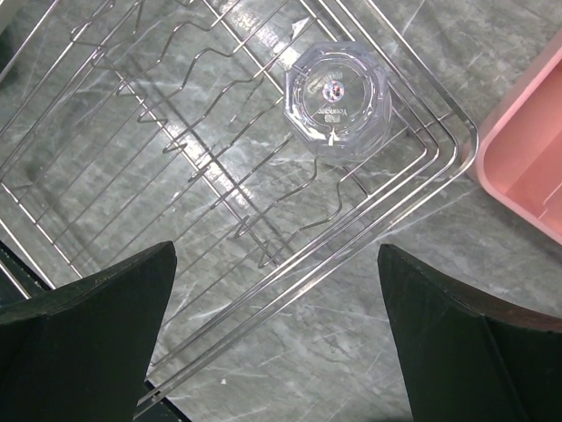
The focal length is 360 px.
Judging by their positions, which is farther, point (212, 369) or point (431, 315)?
point (212, 369)

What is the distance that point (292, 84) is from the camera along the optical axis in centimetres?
22.6

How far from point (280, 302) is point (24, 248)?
0.329 meters

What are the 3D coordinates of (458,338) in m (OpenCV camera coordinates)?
(0.040, 0.029, 0.080)

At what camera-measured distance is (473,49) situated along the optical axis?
0.982 ft

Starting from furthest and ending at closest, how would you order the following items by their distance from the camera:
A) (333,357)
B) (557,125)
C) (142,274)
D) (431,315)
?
(333,357) > (557,125) > (142,274) > (431,315)

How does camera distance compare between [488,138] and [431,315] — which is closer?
[431,315]

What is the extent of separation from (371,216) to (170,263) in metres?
0.238

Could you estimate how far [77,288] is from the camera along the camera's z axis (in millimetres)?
95

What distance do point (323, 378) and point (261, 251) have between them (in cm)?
15.3

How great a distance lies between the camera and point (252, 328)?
387 millimetres

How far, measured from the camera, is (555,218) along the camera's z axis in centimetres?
30.2

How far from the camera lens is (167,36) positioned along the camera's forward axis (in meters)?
0.358

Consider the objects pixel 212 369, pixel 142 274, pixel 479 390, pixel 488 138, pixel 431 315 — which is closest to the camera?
pixel 479 390

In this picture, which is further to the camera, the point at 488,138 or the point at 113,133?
the point at 113,133

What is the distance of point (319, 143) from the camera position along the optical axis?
0.762ft

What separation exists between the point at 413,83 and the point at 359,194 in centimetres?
11.1

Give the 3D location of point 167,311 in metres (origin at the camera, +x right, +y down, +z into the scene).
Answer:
(-0.130, 0.116, 0.414)

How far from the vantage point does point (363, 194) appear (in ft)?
1.118

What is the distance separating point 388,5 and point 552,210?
0.229 metres

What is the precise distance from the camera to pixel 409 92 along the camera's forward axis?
1.037 ft

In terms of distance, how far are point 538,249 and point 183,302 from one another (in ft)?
1.182

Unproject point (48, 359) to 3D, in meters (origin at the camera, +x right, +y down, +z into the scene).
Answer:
(-0.048, 0.031, 0.074)
